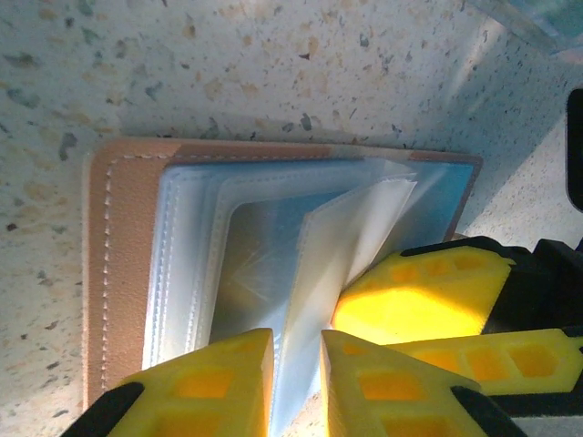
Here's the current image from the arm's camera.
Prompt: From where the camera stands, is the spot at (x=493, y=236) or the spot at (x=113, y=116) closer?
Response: spot at (x=113, y=116)

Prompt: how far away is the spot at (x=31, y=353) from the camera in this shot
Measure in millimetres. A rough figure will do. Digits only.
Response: 73

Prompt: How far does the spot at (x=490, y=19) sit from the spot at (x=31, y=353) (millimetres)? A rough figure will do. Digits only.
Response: 167

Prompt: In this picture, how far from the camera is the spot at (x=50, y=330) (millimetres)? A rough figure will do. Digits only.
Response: 74

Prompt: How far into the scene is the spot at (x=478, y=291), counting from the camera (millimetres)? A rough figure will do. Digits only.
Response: 125

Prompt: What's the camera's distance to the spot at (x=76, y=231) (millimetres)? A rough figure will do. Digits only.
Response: 68

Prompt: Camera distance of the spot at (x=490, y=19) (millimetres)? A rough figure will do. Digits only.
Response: 124

